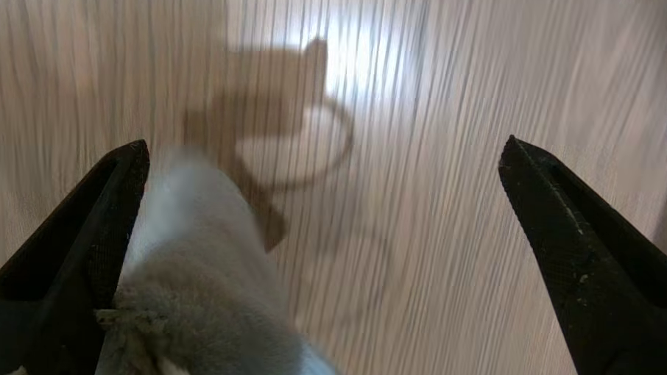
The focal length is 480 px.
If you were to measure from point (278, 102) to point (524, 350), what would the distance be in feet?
0.956

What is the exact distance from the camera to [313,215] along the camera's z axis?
0.340m

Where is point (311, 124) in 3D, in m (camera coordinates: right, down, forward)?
(-0.017, -0.043, 0.320)

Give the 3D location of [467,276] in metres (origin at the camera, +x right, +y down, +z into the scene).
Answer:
(0.102, 0.068, 0.380)

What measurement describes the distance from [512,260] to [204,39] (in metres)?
0.281

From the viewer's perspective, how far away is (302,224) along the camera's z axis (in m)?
0.341

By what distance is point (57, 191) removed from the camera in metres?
0.302

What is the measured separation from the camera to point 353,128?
0.327 m

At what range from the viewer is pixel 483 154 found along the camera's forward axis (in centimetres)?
35.1

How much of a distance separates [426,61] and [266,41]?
0.108 meters

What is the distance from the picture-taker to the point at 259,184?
0.326 meters

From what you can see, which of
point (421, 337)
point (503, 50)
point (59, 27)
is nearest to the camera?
point (59, 27)

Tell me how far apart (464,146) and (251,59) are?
161 mm

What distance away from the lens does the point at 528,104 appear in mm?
346

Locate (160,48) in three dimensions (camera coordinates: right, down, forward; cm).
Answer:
(-11.0, -8.9, 28.7)

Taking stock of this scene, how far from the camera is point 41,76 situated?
0.917 ft

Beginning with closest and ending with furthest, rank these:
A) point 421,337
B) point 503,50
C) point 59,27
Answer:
1. point 59,27
2. point 503,50
3. point 421,337

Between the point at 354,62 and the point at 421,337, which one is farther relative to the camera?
the point at 421,337

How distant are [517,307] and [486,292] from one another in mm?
33

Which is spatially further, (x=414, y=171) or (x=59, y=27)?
(x=414, y=171)

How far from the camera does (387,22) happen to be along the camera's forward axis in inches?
12.22

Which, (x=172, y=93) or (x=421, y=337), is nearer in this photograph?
(x=172, y=93)
